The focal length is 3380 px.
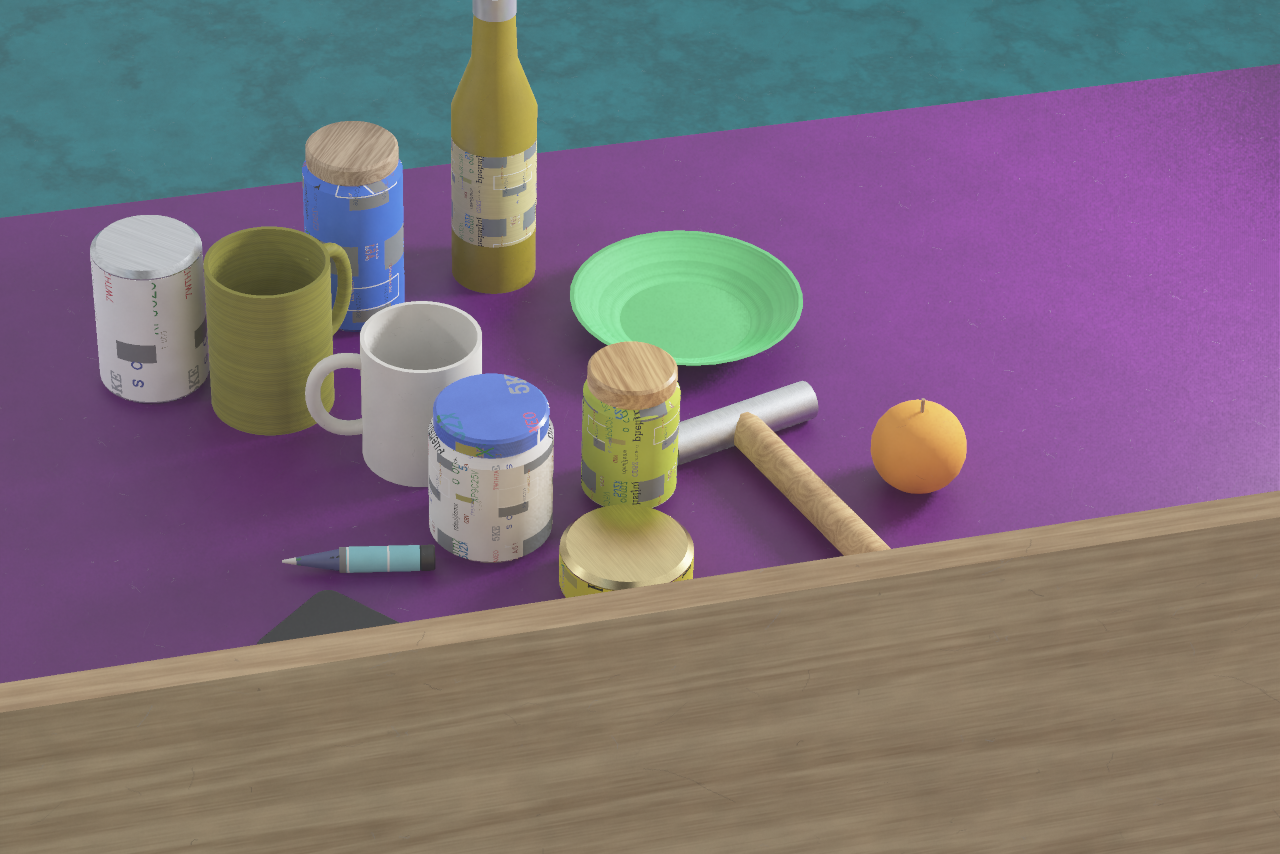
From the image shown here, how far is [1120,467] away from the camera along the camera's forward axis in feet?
7.43

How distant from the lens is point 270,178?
4212 mm

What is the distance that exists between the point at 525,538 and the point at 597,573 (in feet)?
0.23

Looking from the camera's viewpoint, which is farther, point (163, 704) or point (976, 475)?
point (976, 475)

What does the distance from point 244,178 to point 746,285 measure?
1.90m

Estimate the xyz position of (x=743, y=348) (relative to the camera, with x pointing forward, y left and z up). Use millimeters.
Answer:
(2346, -72, 54)

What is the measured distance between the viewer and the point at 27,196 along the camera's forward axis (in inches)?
163.93

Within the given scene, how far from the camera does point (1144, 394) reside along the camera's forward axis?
2332 millimetres

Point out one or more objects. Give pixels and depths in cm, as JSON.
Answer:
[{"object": "jar", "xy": [490, 468], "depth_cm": 211.4}, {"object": "plate", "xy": [687, 296], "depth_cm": 240.2}]

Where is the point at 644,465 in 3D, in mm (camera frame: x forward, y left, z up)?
(2182, -3, -25)

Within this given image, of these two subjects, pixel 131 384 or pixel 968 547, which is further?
pixel 131 384

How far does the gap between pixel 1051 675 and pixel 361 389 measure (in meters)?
0.66

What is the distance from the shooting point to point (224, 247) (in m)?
2.25

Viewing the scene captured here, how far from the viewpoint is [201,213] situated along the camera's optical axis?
2474 millimetres

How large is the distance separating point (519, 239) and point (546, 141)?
6.326 ft

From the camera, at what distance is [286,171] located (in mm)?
4225

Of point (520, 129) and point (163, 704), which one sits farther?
point (520, 129)

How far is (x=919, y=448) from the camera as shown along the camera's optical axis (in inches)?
86.55
